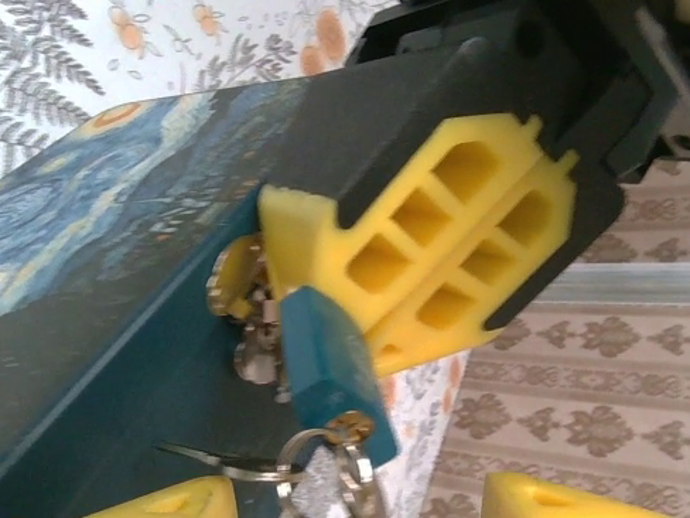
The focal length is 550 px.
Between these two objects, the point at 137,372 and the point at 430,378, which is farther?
the point at 430,378

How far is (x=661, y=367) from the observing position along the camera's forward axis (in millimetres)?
649

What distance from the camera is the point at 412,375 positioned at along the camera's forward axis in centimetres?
55.5

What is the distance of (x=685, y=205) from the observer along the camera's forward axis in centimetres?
65.0

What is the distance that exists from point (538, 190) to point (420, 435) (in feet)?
1.672

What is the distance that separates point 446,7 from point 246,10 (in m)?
0.269

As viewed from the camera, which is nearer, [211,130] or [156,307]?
[156,307]

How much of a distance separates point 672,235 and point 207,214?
2.330 feet

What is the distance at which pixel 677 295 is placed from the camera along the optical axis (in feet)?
2.306

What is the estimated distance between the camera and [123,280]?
0.370ft

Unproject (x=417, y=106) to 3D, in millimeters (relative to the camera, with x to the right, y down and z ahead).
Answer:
(12, -25, 91)

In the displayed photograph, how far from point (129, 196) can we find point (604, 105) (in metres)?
0.117

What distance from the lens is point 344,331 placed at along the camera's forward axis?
0.097 meters

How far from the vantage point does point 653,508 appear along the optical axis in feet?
1.749

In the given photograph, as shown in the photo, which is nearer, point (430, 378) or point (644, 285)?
point (430, 378)

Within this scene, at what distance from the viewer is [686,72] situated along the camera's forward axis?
0.389 feet

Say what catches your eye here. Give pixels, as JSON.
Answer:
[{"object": "thin key blade", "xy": [205, 459]}, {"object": "metal ring", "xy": [349, 483]}]

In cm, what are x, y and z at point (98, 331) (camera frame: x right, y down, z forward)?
(-4.5, 1.3, 10.1)
